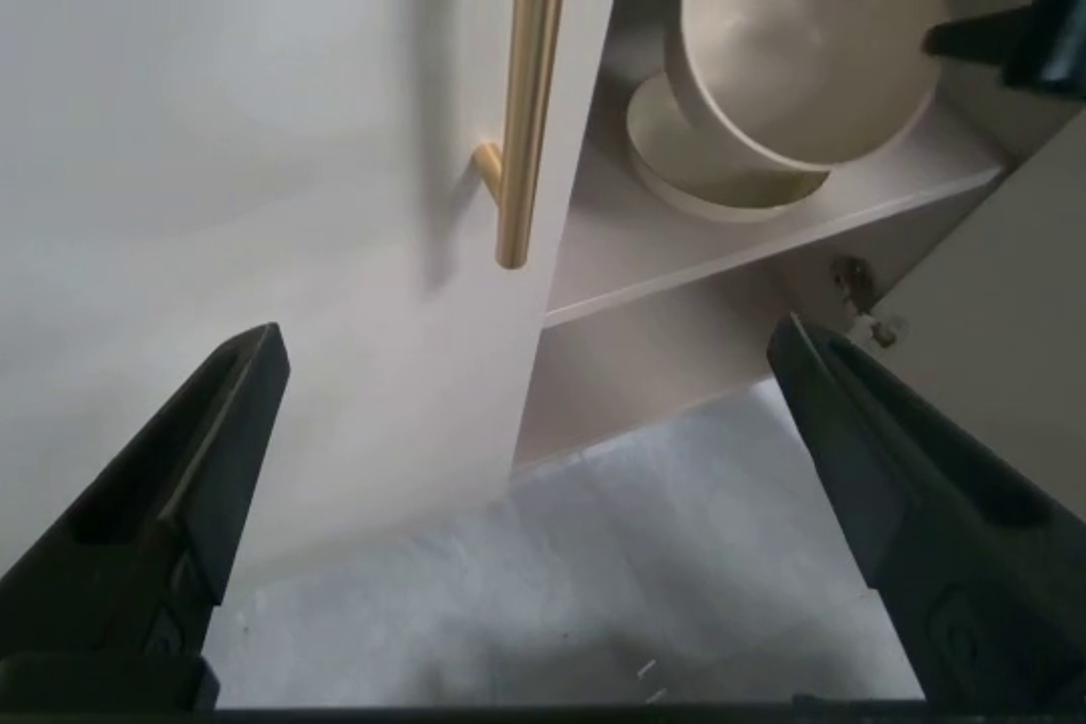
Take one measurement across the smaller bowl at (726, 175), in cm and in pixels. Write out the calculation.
True size ≈ 12.6 cm
Edges: (627, 116), (784, 210)
Size in pixels = √((784 - 627)² + (210 - 116)²) = 183 px
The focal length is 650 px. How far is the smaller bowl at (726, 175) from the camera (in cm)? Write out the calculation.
Depth = focal length · true size / size in pixels = 650 · 12.6 / 183 = 44.8 cm
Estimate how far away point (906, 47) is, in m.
0.376
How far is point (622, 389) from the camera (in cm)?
68.0
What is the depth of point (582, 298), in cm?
38.7
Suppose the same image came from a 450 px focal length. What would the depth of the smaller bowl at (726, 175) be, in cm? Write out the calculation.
Depth = focal length · true size / size in pixels = 450 · 12.6 / 183 = 31.0 cm
